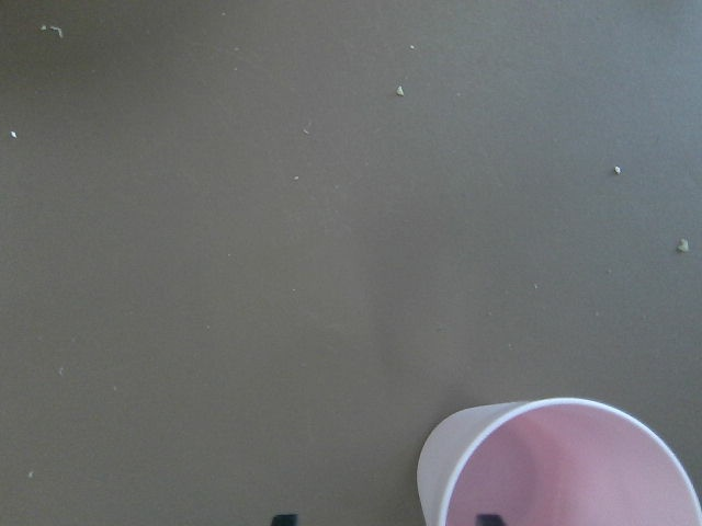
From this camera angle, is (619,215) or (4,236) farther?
(619,215)

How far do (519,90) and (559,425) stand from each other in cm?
16.0

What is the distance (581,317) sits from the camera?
23.5cm

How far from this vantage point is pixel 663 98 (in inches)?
10.20

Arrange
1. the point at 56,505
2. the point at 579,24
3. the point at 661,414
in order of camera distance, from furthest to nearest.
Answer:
1. the point at 579,24
2. the point at 661,414
3. the point at 56,505

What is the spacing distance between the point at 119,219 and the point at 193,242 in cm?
3.5

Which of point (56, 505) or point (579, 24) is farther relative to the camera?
point (579, 24)

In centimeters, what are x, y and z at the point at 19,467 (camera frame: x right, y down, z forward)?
(-13.5, 8.2, 20.6)

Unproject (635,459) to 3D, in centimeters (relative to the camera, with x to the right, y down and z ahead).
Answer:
(8.8, 6.0, 15.8)

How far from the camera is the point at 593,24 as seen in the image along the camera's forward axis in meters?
0.264

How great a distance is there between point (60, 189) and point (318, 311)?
0.419 feet

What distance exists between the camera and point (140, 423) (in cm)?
21.3

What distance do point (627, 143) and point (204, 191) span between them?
0.679 feet

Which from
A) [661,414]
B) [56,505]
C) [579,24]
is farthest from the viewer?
[579,24]

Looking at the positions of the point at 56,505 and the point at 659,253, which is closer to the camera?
the point at 56,505

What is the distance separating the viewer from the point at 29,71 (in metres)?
0.237

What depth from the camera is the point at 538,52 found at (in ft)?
0.847

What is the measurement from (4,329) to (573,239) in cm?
25.6

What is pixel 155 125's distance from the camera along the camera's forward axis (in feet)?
0.775

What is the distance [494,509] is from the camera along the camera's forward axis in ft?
0.708

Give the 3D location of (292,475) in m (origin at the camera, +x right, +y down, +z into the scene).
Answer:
(-0.025, 0.088, 0.213)

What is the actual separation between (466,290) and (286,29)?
15.4 cm

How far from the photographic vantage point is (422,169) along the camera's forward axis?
0.242 m
